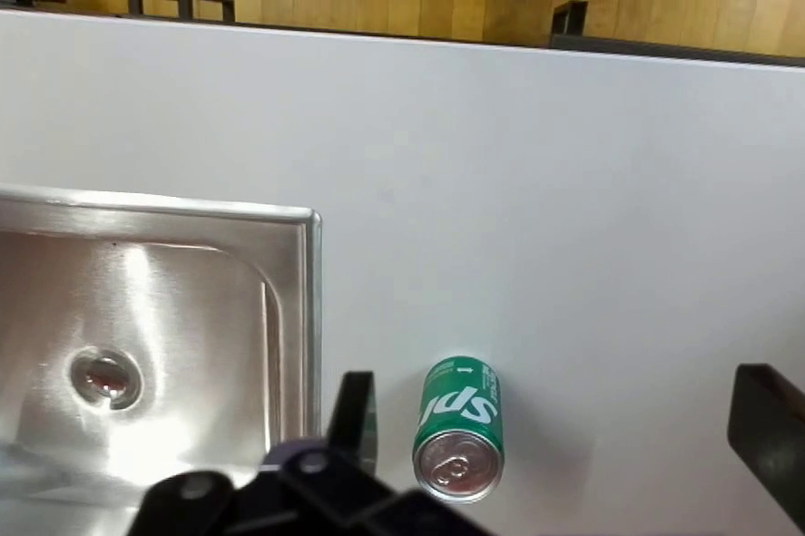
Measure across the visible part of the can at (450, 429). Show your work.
True span ≈ 5.7 cm
Opposite edges: (417, 429), (502, 429)
Span in the image = 502 - 417 = 85 px
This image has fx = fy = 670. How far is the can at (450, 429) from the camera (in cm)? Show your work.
Depth = focal length × true span / span in the image = 670 × 5.7 / 85 = 44.9 cm
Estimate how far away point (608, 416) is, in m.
0.502
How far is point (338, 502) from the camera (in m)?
0.105
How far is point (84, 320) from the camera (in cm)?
57.0
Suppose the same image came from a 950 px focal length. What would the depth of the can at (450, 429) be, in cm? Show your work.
Depth = focal length × true span / span in the image = 950 × 5.7 / 85 = 63.7 cm
